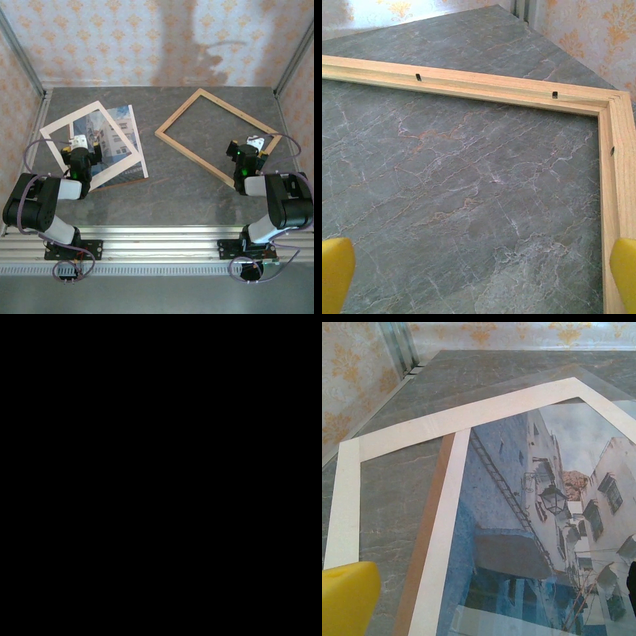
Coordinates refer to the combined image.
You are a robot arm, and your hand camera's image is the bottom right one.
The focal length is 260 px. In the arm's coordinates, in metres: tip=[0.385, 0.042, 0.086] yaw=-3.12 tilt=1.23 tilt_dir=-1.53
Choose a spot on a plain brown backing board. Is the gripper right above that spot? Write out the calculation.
Plain brown backing board: pixel (425, 538)
Going straight down, the gripper lands at: (509, 631)
Gap right in the image ≈ -0.063 m
Gap up in the image ≈ 0.064 m
Image right, in the arm's axes = (cos(yaw), sin(yaw)) = (cos(-3.12), sin(-3.12)) = (-1.000, -0.022)
Image up, in the arm's axes = (-sin(yaw), cos(yaw)) = (0.022, -1.000)
Move = gap right × image right + gap up × image up = -0.063 × (-1.000, -0.022) + 0.064 × (0.022, -1.000) = (0.064, -0.063) m
New position = tip + move = (0.385, 0.042) + (0.064, -0.063) = (0.449, -0.021) m
Distance to move = √(0.064² + (-0.063)²) = 0.090 m
Lined up (within 0.02 m)? 0.090 ≥ 0.02, so no
